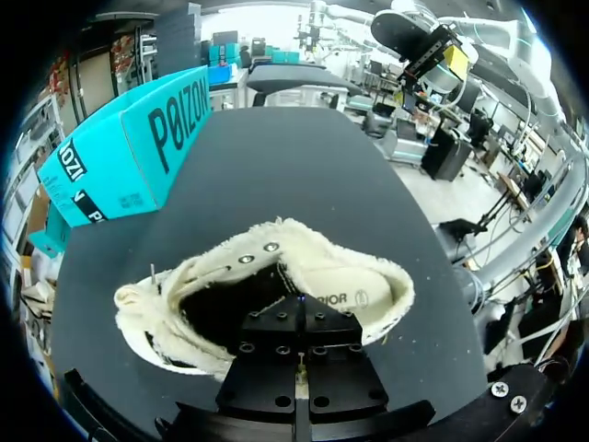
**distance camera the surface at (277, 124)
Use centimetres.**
about 41.5 centimeters

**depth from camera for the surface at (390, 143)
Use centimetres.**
about 161.9 centimeters

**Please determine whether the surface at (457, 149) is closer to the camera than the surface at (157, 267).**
no

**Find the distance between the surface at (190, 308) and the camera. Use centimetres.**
about 9.2 centimeters

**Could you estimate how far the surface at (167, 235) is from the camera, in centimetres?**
about 20.8 centimeters

